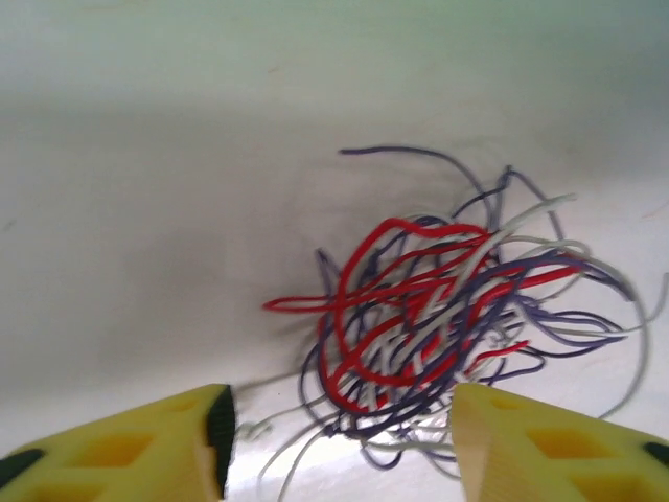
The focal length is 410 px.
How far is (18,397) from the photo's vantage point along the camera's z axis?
0.121 m

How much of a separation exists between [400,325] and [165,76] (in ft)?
0.387

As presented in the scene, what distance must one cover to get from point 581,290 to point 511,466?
0.562 ft

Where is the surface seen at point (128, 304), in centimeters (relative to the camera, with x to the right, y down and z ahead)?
(-6.7, 1.8, 13.2)

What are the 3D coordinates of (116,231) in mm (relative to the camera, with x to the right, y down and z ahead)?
(-70, -6, 132)

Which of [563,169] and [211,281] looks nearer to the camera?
[211,281]

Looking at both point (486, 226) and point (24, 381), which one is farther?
point (486, 226)

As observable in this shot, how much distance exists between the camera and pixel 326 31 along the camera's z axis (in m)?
0.159

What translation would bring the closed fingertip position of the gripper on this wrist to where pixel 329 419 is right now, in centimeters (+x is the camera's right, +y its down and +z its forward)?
(-0.4, 2.9, 6.0)

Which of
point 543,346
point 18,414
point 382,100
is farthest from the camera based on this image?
point 543,346

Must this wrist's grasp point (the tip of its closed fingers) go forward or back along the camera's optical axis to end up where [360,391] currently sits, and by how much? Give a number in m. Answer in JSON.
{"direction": "forward", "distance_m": 0.043}

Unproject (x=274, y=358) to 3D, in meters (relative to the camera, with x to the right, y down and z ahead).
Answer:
(-0.022, 0.039, 0.148)

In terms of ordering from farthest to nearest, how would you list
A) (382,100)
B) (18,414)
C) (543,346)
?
(543,346)
(382,100)
(18,414)

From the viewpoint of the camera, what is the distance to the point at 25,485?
0.056 metres

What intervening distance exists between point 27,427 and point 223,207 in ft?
0.291

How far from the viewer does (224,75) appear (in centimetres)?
14.5

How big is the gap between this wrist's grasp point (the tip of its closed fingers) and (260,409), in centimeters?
6.3

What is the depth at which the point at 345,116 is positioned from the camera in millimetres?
161

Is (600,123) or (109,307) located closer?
(109,307)

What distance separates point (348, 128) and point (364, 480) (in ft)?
0.451

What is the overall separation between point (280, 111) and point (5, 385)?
12.4 cm

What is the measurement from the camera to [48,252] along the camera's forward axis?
12.5 centimetres

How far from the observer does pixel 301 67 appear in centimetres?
15.5

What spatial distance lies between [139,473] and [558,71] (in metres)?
0.233

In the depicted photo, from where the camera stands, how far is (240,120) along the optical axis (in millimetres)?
147

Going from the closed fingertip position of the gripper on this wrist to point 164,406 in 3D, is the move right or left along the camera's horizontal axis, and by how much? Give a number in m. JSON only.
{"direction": "left", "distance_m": 0.035}

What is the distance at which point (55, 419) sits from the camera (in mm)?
124
